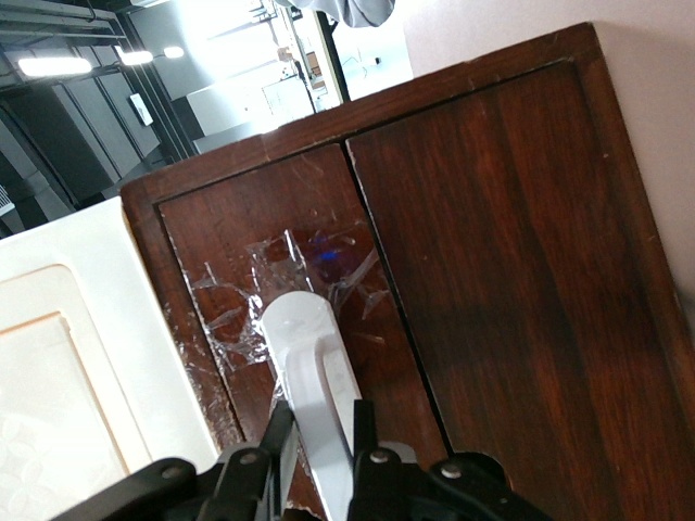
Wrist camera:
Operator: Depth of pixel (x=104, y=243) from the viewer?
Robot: 17.6 centimeters
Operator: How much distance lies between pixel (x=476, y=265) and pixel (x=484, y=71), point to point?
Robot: 8.2 centimeters
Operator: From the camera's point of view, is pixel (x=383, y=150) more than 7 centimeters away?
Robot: yep
